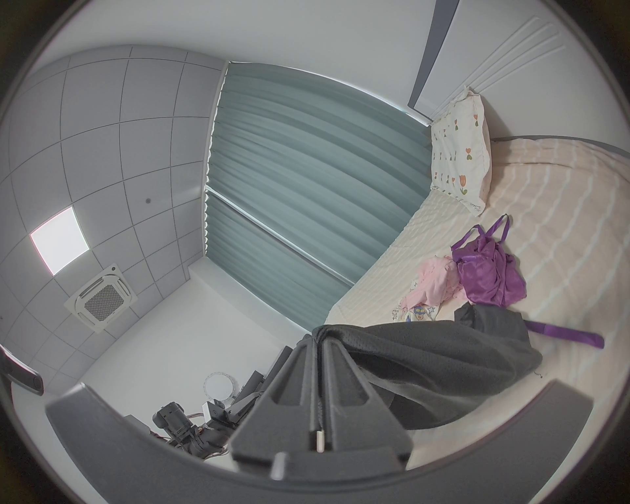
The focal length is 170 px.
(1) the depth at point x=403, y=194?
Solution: About 1.4 meters.
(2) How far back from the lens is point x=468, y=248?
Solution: About 0.4 meters.
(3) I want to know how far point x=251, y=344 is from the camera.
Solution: About 2.7 meters.
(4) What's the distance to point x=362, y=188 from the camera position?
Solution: About 1.5 meters.
